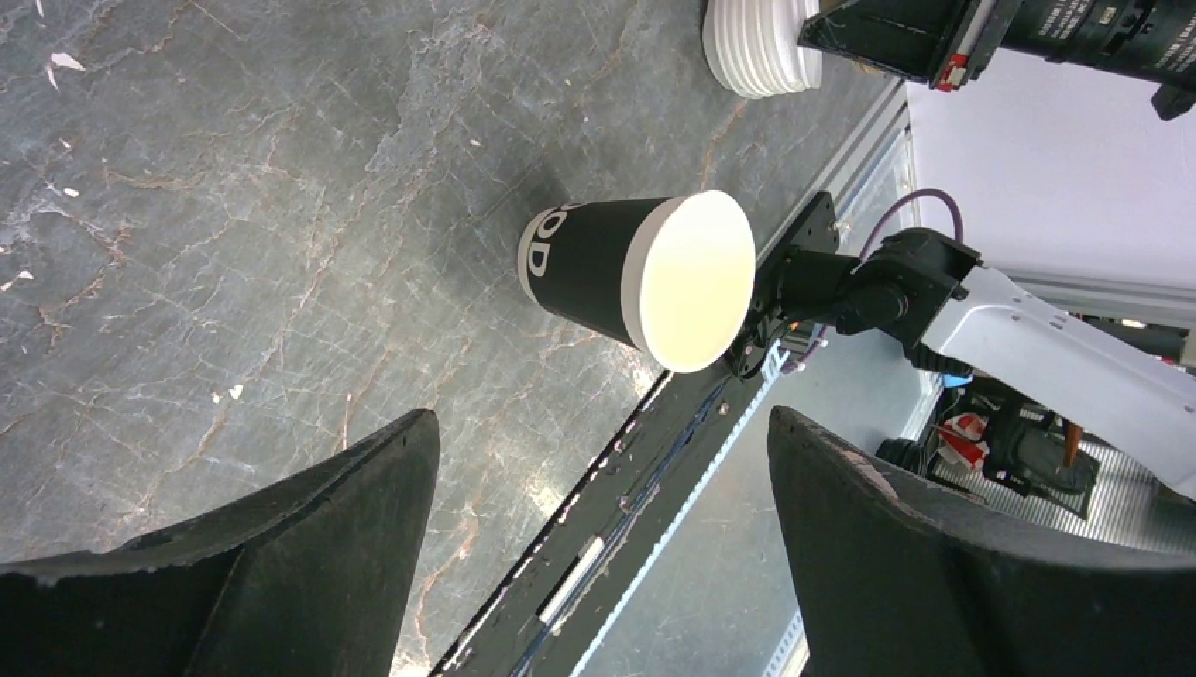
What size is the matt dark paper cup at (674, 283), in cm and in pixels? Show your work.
Real span: about 12.3 cm
Edge pixels: (530, 296), (753, 276)
Span in the image = sqrt((753 - 530)^2 + (296 - 276)^2) = 224 px
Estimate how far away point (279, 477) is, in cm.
27.9
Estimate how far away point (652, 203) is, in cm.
28.8
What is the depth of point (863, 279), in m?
0.471
